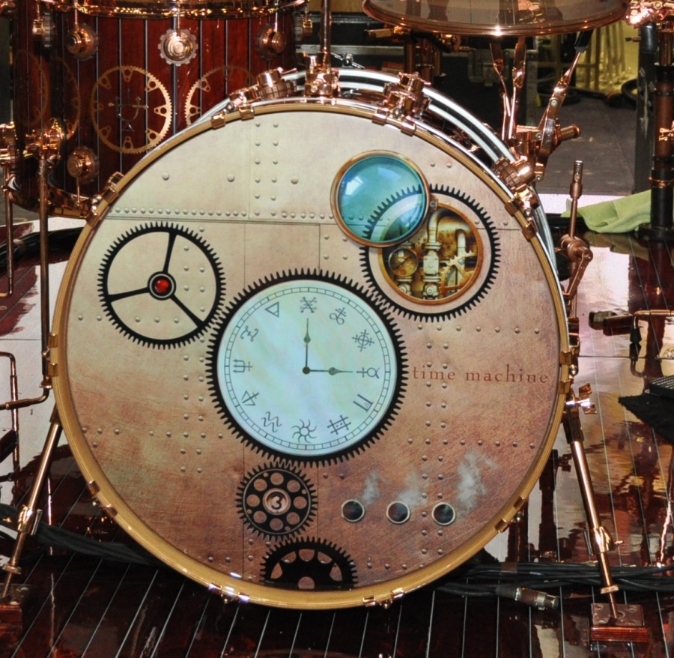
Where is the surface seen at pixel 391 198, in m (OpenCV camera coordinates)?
(0.10, -0.25, 2.31)

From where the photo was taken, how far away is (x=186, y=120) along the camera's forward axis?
3.17 m

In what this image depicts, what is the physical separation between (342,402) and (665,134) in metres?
3.07

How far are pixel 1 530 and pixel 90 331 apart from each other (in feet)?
2.41

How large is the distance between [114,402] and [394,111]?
80 cm

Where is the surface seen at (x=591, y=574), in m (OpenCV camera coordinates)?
(0.55, 0.53, 2.66)

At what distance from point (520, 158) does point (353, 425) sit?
632mm

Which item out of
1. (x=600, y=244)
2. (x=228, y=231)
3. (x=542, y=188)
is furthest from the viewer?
(x=542, y=188)

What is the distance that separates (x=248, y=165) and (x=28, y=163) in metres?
1.45

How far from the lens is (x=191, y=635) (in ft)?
8.19

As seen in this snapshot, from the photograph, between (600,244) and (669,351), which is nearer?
(669,351)

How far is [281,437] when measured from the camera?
244 cm

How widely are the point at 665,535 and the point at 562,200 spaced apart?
11.6 ft

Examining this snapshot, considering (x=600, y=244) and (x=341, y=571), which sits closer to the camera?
(x=341, y=571)

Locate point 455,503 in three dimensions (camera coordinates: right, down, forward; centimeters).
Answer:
(24, 35, 243)

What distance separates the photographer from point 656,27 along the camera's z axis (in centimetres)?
517

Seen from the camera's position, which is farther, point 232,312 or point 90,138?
point 90,138

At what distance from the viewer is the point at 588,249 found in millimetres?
2650

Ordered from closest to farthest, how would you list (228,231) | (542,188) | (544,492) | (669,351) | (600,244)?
(228,231), (544,492), (669,351), (600,244), (542,188)

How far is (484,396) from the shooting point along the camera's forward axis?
238 centimetres

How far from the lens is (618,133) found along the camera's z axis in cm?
812

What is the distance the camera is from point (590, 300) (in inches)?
182

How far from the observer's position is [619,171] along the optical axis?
23.4 ft
